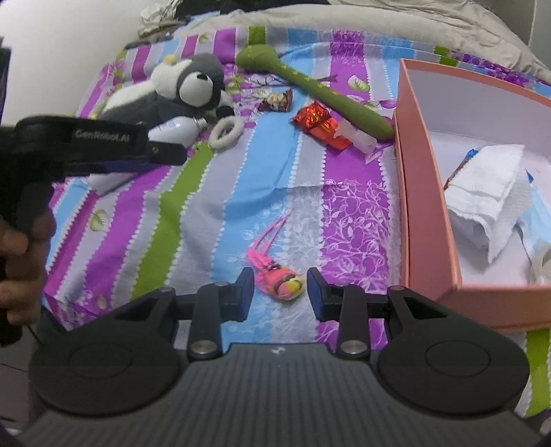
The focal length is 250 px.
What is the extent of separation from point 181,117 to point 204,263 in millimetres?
267

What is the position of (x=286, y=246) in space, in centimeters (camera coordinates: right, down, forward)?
(0.6, 3.7, 27.3)

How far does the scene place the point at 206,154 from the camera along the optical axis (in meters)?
0.40

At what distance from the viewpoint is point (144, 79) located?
67.0cm

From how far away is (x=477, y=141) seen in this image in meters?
0.32

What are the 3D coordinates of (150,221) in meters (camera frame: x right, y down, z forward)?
(-0.181, 0.015, 0.325)

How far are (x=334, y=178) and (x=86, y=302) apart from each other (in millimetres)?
387

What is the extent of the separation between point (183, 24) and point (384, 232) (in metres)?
1.68

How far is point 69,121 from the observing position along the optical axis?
0.09 m

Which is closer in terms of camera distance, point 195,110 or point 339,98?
point 339,98

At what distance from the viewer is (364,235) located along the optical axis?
24.7cm

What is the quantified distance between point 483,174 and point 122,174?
0.52 m

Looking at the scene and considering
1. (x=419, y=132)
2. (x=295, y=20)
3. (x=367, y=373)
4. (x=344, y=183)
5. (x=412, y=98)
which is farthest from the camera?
(x=295, y=20)

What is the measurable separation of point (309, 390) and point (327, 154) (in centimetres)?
34.0

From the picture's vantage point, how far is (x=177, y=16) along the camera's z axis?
1276 mm

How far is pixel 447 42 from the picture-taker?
1.422 feet

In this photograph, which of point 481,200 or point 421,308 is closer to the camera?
point 421,308

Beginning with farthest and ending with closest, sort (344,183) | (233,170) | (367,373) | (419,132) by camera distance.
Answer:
(233,170) → (344,183) → (419,132) → (367,373)

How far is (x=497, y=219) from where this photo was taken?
0.18m

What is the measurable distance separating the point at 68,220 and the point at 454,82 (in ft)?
2.19

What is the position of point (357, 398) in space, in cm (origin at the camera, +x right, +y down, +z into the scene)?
(1.5, 3.7, 3.9)

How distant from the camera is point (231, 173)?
0.35 meters

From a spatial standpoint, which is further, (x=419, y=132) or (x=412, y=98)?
(x=412, y=98)
